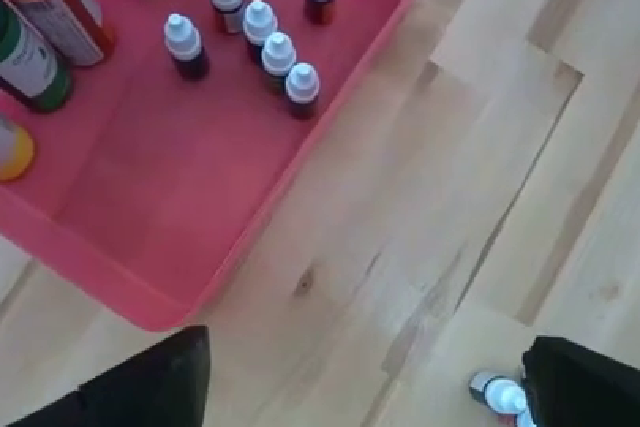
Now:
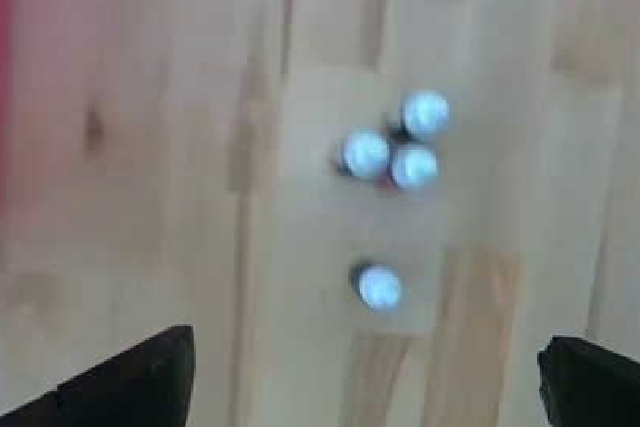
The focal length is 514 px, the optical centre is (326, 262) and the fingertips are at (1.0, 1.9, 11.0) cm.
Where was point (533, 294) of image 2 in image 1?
out of view
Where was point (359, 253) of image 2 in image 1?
out of view
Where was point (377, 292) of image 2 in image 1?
out of view
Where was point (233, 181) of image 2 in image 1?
[387, 363]
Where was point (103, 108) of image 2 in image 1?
[319, 271]
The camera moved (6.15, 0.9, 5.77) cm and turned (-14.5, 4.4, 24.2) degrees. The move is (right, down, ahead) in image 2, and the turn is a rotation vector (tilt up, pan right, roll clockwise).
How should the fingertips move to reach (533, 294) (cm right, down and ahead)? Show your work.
Same point in image 1: out of view, so can't triangulate
Depth: about 27.1 cm
Right of the camera = (x - centre x) * depth / focal length = (533 - 326) * 27.1 / 514 = 10.9 cm
Down from the camera = (y - centre y) * depth / focal length = (294 - 262) * 27.1 / 514 = 1.7 cm
From the fingertips = (right, down, depth) - fingertips = (10.9, 1.7, 27.1) - (1.0, 1.9, 11.0) = (9.9, -0.2, 16.1) cm
Between the fingers? no
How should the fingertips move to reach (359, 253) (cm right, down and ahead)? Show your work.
Same point in image 1: out of view, so can't triangulate
Depth: about 25.5 cm
Right of the camera = (x - centre x) * depth / focal length = (359 - 326) * 25.5 / 514 = 1.6 cm
Down from the camera = (y - centre y) * depth / focal length = (253 - 262) * 25.5 / 514 = -0.4 cm
From the fingertips = (right, down, depth) - fingertips = (1.6, -0.4, 25.5) - (1.0, 1.9, 11.0) = (0.6, -2.3, 14.5) cm
Between the fingers? no
